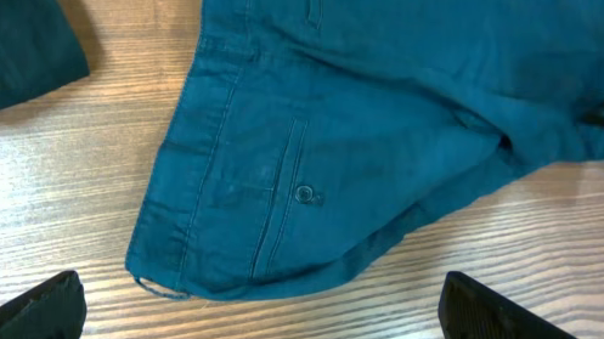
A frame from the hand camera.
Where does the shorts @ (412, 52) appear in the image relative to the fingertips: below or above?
above

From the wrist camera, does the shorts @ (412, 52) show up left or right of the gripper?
right

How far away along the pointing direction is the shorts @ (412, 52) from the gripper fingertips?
~295 millimeters

